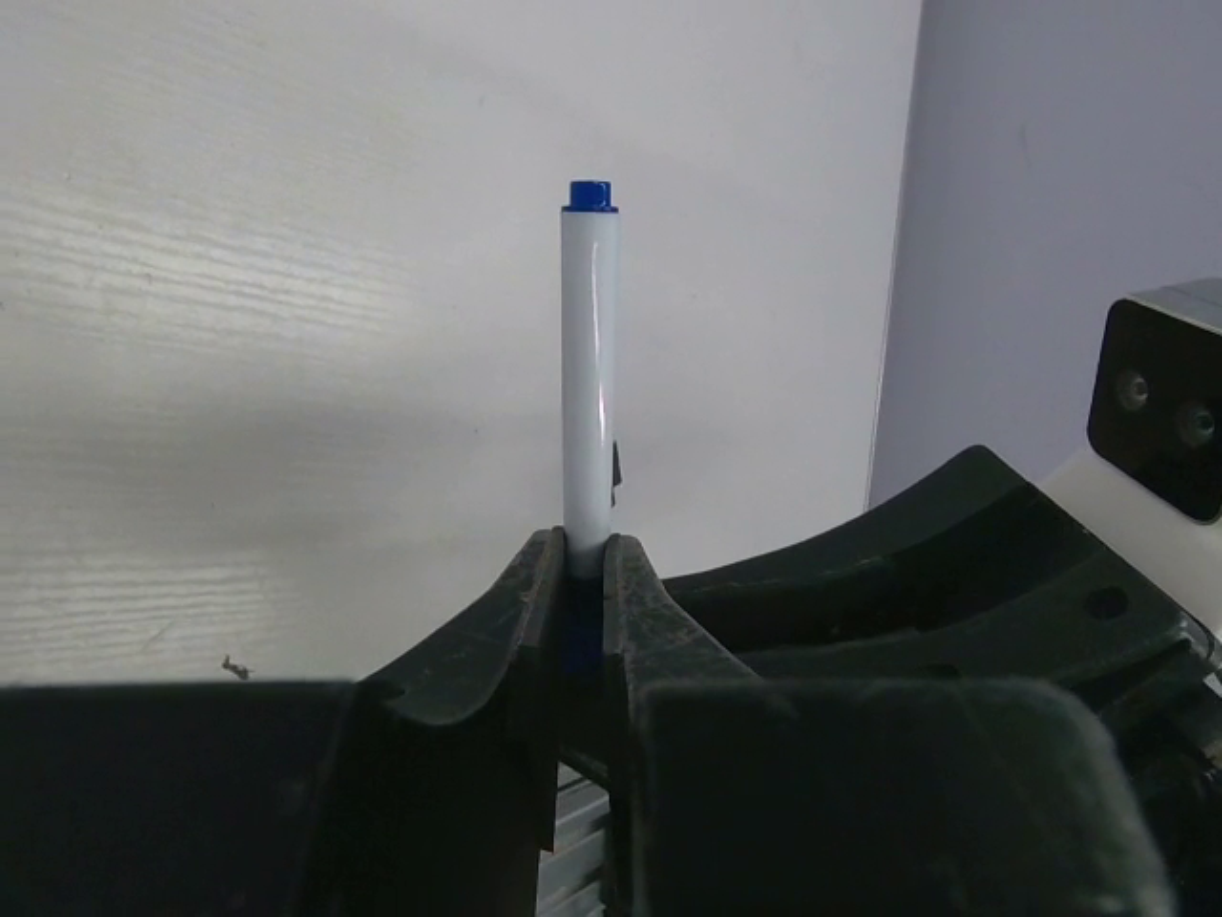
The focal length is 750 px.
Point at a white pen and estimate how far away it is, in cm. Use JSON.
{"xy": [587, 220], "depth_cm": 12.5}
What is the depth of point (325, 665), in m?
0.270
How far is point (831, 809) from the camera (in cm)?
3.1
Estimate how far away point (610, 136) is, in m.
0.352
